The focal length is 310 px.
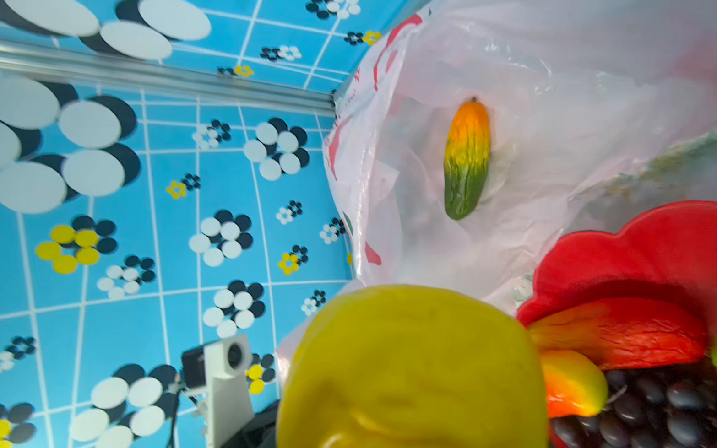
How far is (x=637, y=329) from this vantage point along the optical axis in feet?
0.635

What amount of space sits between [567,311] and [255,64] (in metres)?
0.682

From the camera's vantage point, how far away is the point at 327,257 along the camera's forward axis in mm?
771

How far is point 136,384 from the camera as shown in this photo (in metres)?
0.589

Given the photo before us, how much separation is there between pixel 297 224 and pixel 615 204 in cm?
62.2

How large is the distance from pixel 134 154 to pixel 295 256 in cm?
34.6

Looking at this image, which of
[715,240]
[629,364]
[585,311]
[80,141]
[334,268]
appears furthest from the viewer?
[334,268]

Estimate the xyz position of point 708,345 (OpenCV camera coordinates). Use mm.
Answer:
(240, 79, 181)

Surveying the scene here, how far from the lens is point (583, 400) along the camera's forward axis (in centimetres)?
18.6

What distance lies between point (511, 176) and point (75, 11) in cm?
66.6

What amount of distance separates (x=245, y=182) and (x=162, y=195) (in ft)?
0.491

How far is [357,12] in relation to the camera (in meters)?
0.551

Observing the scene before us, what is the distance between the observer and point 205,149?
2.226ft

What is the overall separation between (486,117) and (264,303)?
0.572 m

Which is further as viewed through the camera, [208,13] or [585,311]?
[208,13]

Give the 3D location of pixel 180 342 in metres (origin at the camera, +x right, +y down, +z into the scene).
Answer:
(-0.336, 0.212, 0.624)

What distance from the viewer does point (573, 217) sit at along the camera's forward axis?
0.269 m

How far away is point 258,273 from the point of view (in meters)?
0.699

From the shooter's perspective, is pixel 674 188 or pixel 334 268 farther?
pixel 334 268

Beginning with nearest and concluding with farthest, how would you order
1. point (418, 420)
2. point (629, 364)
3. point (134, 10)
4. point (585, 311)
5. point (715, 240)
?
point (418, 420) < point (715, 240) < point (629, 364) < point (585, 311) < point (134, 10)

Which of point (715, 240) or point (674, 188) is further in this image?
point (674, 188)

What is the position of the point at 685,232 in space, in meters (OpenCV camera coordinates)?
(0.210, 0.005, 0.174)

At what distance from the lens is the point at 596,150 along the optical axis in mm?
250
